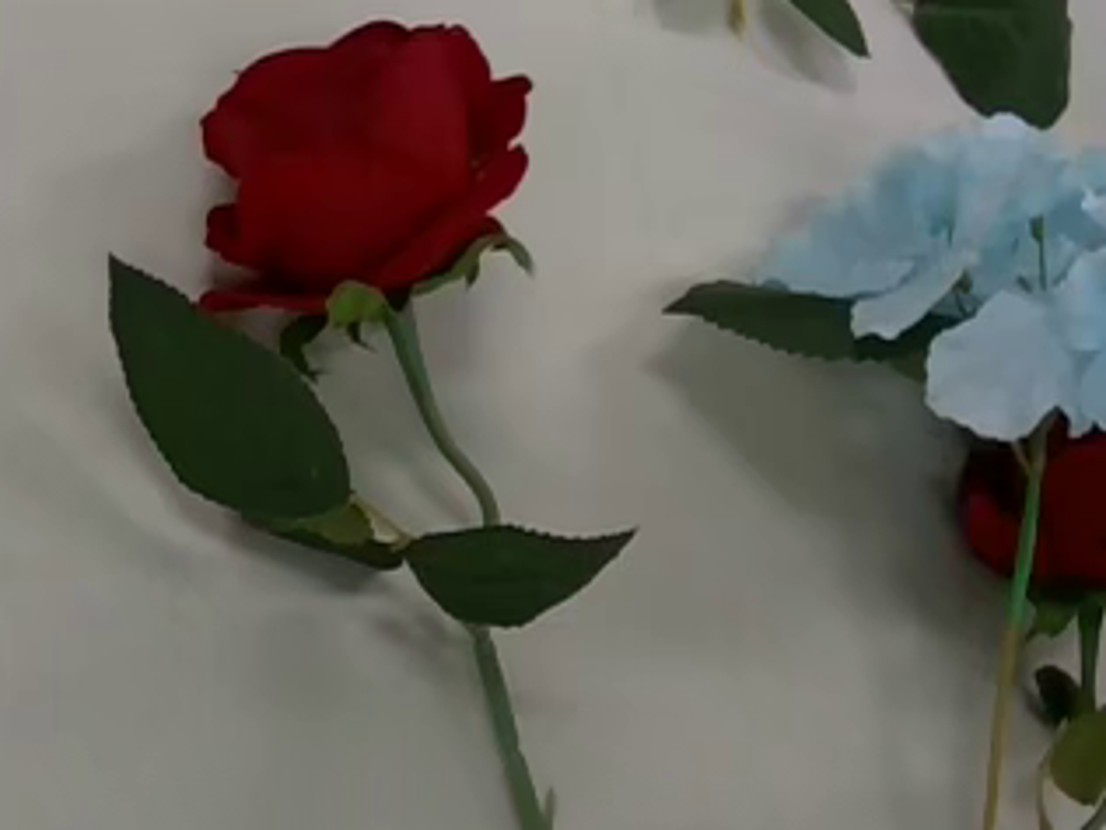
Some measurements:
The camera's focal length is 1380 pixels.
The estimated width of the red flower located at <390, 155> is 7.2 cm.
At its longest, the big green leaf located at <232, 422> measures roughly 6.2 cm.
